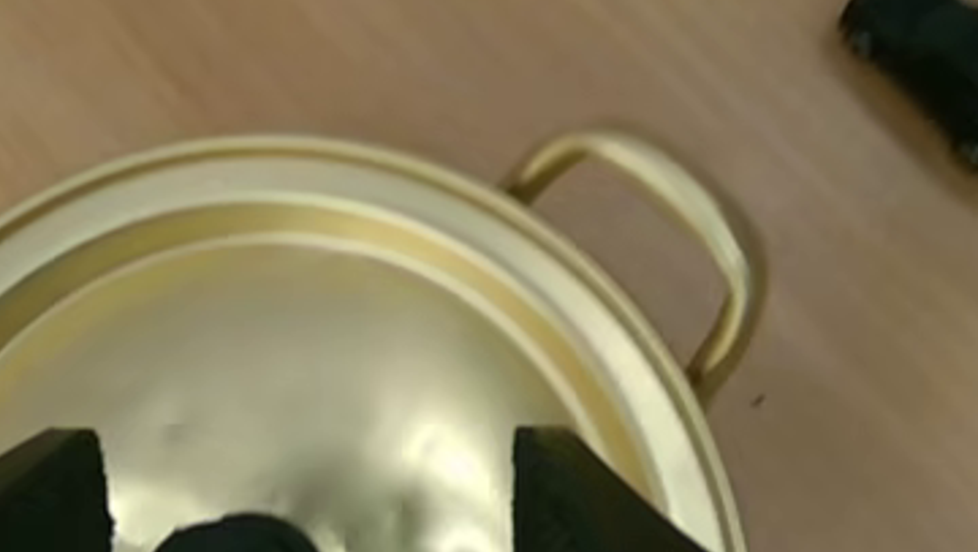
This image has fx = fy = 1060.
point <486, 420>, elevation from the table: 0.069 meters
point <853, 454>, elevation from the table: 0.000 meters
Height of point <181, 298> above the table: 0.067 meters
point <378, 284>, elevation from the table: 0.067 meters
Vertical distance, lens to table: 0.264 meters
